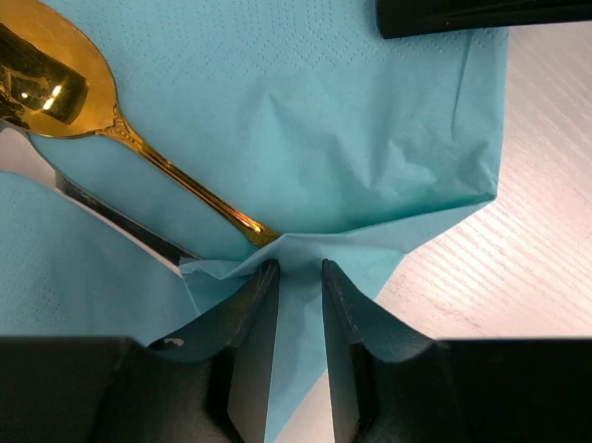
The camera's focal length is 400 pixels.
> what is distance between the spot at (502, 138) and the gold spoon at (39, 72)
0.168 m
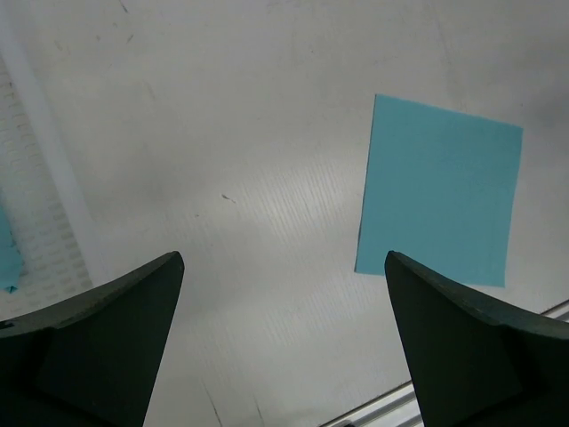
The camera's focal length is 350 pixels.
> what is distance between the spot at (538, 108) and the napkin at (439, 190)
0.178 m
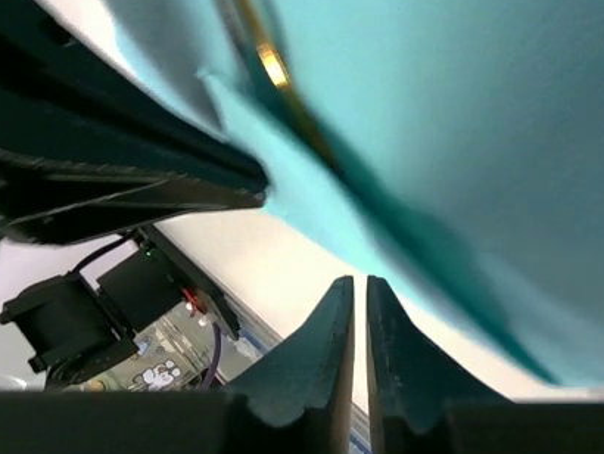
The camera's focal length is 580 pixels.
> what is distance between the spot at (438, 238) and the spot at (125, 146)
0.096 m
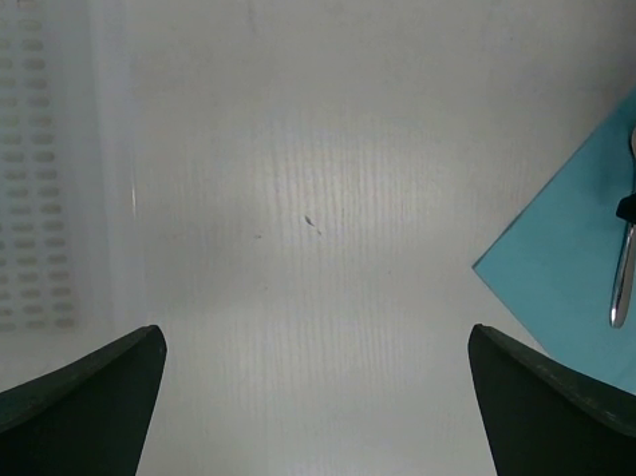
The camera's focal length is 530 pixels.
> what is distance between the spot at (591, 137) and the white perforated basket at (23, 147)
0.369 m
